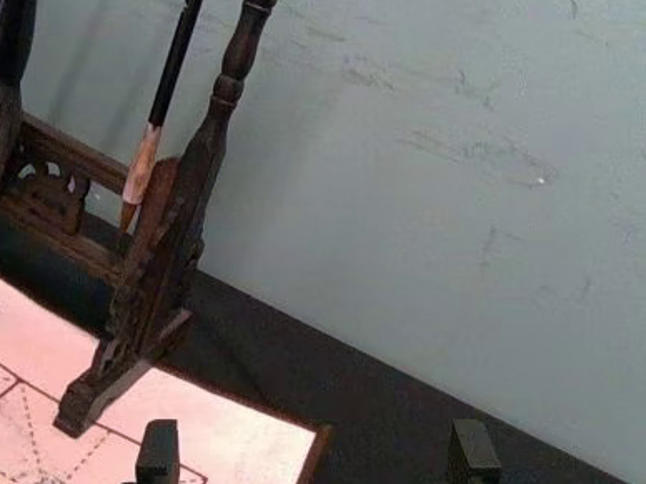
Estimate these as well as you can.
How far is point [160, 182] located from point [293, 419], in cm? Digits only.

14.5

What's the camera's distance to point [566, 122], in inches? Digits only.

14.3

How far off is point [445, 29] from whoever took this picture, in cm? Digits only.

36.3

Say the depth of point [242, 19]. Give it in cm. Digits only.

25.4

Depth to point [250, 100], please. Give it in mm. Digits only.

400

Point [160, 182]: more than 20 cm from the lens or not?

yep

